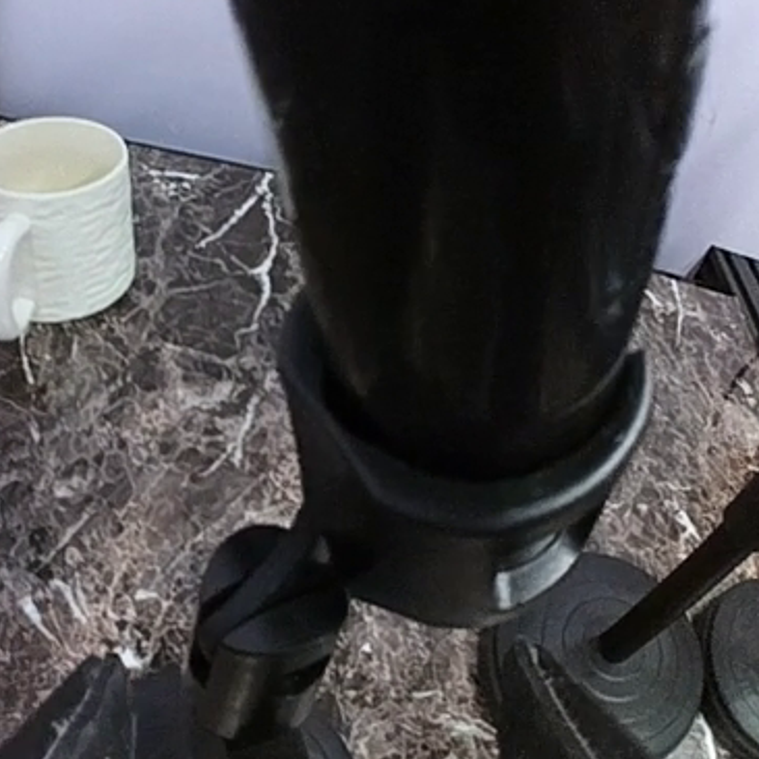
**Report the distance the white ribbed mug lies ahead of the fingertips along the gripper's heading. Use inches. Digits only.**
10.9

**Is the white ribbed mug on the gripper's right or left side?**
left

